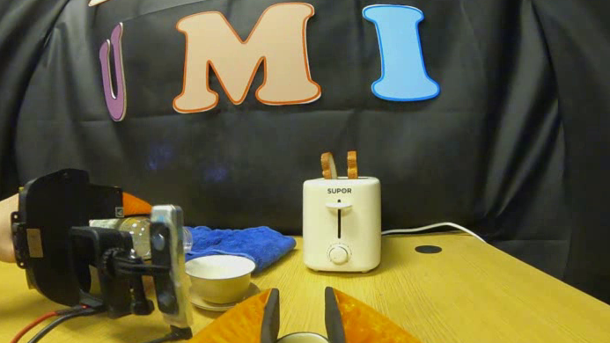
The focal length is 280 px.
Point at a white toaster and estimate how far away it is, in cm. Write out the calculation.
Pixel: (341, 209)
Edges: (302, 224), (380, 224)
Apparent span = 380 − 302 = 78 px
True span ≈ 12.7 cm
Distance from the camera = focal length × true span / apparent span = 280 × 12.7 / 78 = 45.6 cm
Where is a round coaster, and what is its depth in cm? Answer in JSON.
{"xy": [201, 302], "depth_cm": 29.2}
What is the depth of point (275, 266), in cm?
47.9
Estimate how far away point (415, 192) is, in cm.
62.3
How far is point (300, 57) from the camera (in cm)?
63.0
